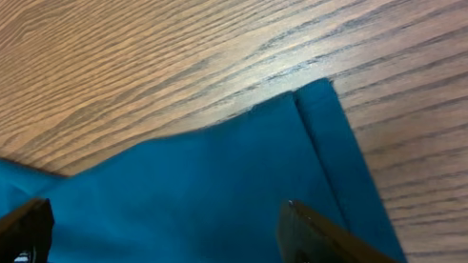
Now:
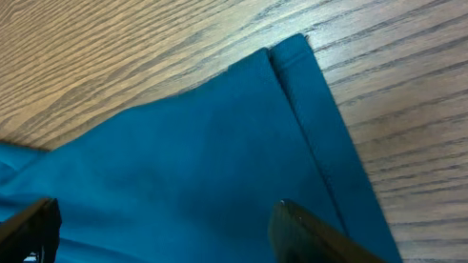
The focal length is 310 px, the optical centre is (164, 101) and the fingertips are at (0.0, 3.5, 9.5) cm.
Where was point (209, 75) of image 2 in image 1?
[213, 101]
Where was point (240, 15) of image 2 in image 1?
[245, 45]
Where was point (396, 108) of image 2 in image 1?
[395, 140]
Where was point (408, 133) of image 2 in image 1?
[407, 165]
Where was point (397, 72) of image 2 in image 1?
[396, 106]
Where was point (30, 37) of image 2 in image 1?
[40, 57]
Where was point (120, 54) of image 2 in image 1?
[128, 78]
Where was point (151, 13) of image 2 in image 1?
[159, 40]
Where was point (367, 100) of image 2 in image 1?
[367, 131]
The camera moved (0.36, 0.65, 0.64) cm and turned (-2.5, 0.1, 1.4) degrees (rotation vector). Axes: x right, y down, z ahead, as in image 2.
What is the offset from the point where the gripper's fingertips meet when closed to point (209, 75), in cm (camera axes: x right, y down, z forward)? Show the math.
Match in image 1: (213, 101)
Lens distortion: small
Without the rotation = (213, 101) rotated by (2.5, -0.1, -1.4) degrees = (212, 86)
Shift in y = 86 − 75 = 11 px
Pixels from centre = 86 − 101 = -15 px
Depth = (focal length × move down − pixels from centre × move ahead) ÷ shift = (310 × 0.65 − (-15) × 0.64) ÷ 11 = (201.5 − (-9.6)) ÷ 11 = 211.1 ÷ 11 = 19.2 cm
Right of the camera = (x − centre x) × depth ÷ focal length = (209 − 164) × 19.2 ÷ 310 = 2.8 cm
Down from the camera = (y − centre y) × depth ÷ focal length = (75 − 101) × 19.2 ÷ 310 = -1.6 cm
Offset = (right, down, depth) − fingertips = (2.8, -1.6, 19.2) − (0.0, 3.5, 9.5) = (2.8, -5.1, 9.7) cm
Would the fingertips close on that exact spot? no
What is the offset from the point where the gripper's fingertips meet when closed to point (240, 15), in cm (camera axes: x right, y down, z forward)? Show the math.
Match in image 1: (245, 45)
Lens distortion: small
Without the rotation = (245, 45) rotated by (2.5, -0.1, -1.4) degrees = (244, 29)
Shift in y = 29 − 15 = 14 px
Pixels from centre = 29 − 101 = -72 px
Depth = (focal length × move down − pixels from centre × move ahead) ÷ shift = (310 × 0.65 − (-72) × 0.64) ÷ 14 = (201.5 − (-46.08)) ÷ 14 = 247.58 ÷ 14 = 17.7 cm
Right of the camera = (x − centre x) × depth ÷ focal length = (240 − 164) × 17.7 ÷ 310 = 4.3 cm
Down from the camera = (y − centre y) × depth ÷ focal length = (15 − 101) × 17.7 ÷ 310 = -4.9 cm
Offset = (right, down, depth) − fingertips = (4.3, -4.9, 17.7) − (0.0, 3.5, 9.5) = (4.3, -8.4, 8.2) cm
Would the fingertips close on that exact spot? no
